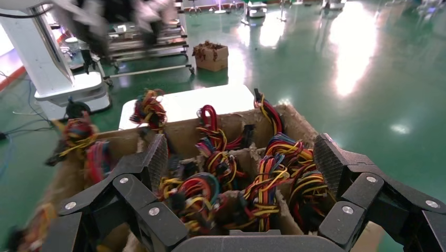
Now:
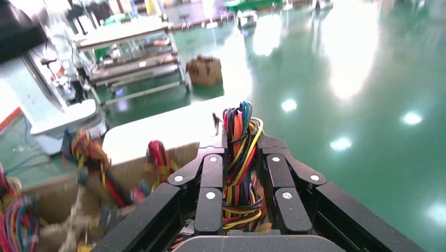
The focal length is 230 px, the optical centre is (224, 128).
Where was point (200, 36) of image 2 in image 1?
[207, 21]
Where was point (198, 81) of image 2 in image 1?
[203, 66]
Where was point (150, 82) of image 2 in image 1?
[154, 61]
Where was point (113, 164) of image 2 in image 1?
[168, 123]
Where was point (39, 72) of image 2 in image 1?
[49, 36]
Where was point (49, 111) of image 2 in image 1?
[56, 77]
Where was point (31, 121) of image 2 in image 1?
[36, 85]
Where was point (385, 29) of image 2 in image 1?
[389, 38]
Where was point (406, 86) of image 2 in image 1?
[402, 95]
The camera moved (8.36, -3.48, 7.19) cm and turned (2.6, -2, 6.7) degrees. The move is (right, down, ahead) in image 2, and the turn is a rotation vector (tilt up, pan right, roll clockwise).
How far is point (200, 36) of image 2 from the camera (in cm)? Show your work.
Match in image 1: (207, 21)
Lens distortion: small
Without the rotation = (207, 21) rotated by (-2.6, 2, -6.7) degrees = (204, 36)
Shift in x = 204 - 200 = 4 px, too small to triangulate
Depth: about 528.7 cm
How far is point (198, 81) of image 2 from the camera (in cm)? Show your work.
Match in image 1: (203, 66)
Lens distortion: small
Without the rotation = (203, 66) rotated by (-2.6, 2, -6.7) degrees = (205, 80)
Shift in x = 205 - 198 = 7 px, too small to triangulate
Depth: about 309.3 cm
